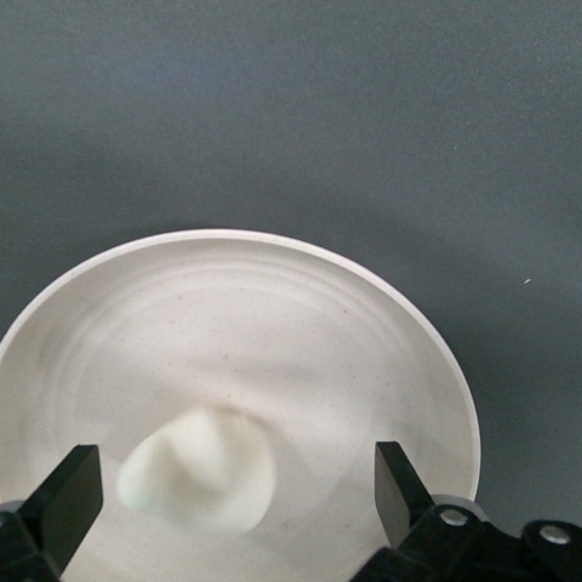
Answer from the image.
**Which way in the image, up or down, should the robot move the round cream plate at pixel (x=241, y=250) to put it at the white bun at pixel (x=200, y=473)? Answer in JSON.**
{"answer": "down"}

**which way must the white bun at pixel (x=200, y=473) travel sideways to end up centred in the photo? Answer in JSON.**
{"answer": "right"}

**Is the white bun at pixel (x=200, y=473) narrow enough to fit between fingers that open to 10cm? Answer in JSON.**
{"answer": true}

